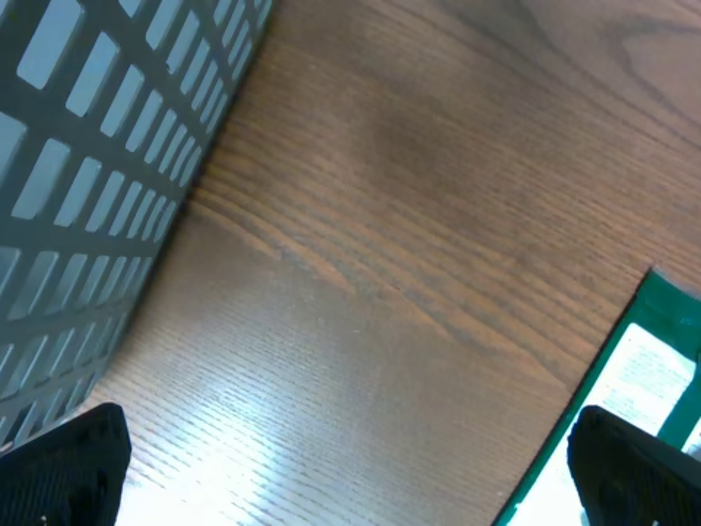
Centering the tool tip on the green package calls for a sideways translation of 23.7 cm right.
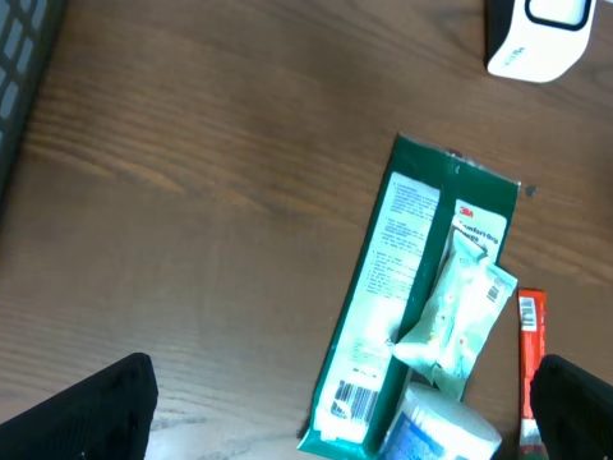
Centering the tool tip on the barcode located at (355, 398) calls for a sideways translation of 1.4 cm right.
